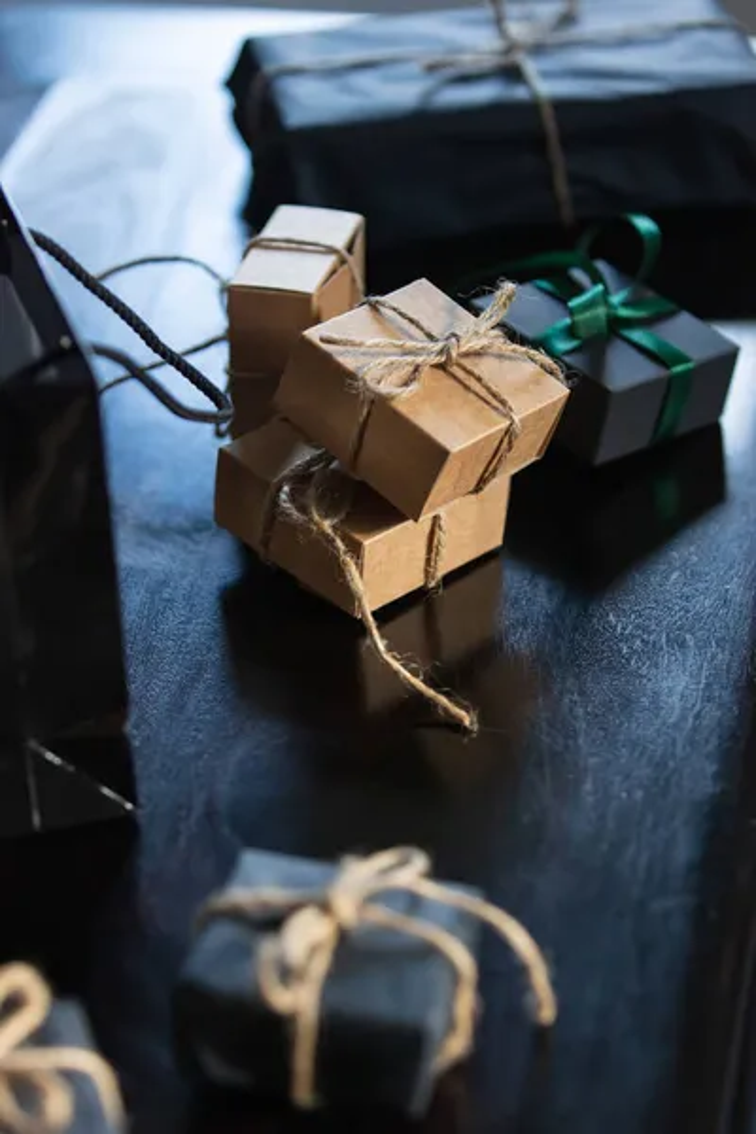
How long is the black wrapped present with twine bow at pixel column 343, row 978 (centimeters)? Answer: 10 cm
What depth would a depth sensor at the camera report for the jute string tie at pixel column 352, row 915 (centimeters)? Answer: 64 cm
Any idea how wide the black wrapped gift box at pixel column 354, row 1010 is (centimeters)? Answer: 7 cm
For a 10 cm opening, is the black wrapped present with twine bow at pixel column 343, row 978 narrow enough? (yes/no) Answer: yes
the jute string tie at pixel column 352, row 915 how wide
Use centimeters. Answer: 10 cm
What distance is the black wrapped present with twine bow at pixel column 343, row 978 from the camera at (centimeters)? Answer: 64 cm
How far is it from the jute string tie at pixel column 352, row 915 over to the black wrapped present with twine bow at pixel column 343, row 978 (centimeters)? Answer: 2 cm
